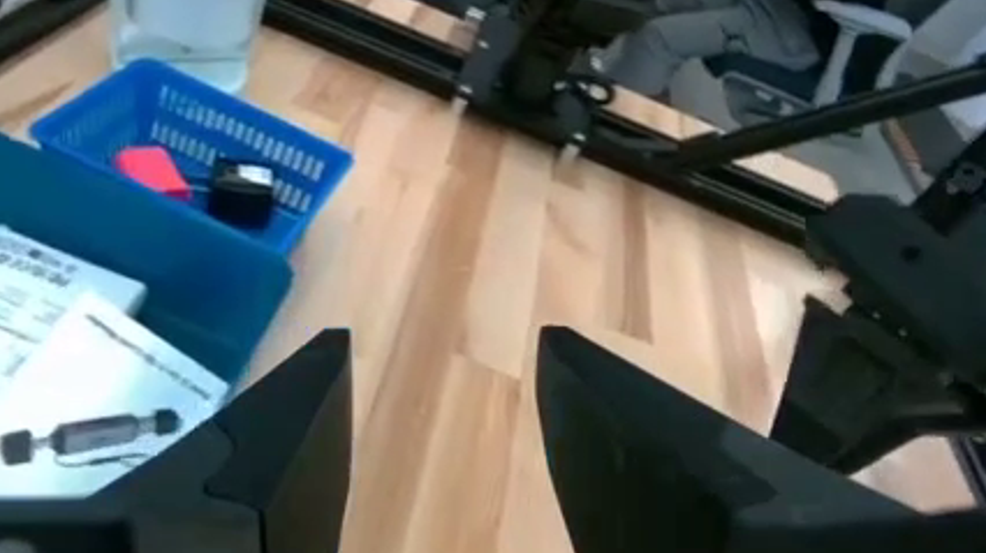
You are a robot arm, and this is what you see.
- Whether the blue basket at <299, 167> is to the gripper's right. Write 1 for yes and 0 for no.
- 0
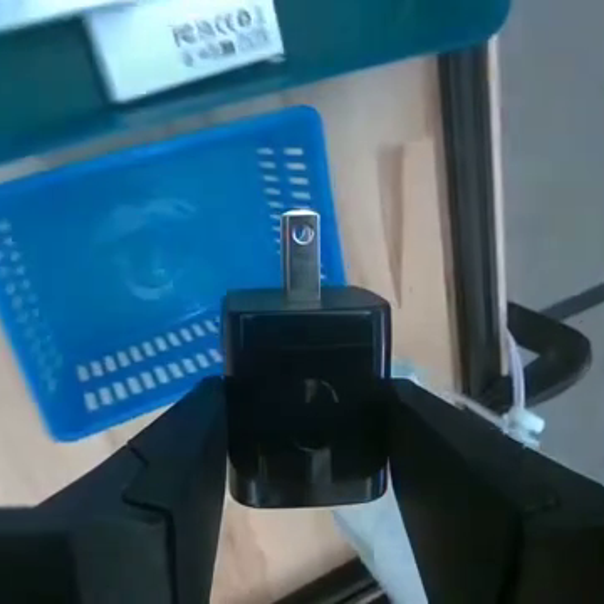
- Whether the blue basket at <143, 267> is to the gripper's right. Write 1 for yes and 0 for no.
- 0
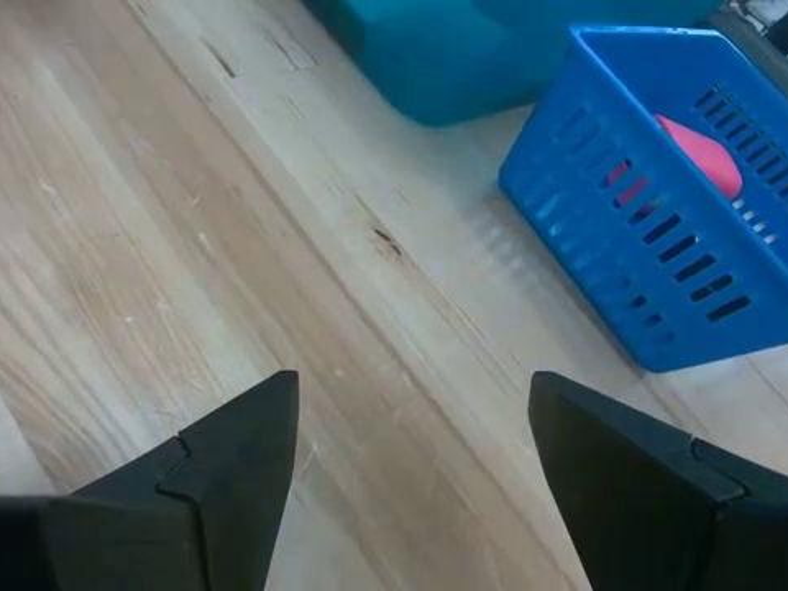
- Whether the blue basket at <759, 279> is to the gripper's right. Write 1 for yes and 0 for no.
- 1
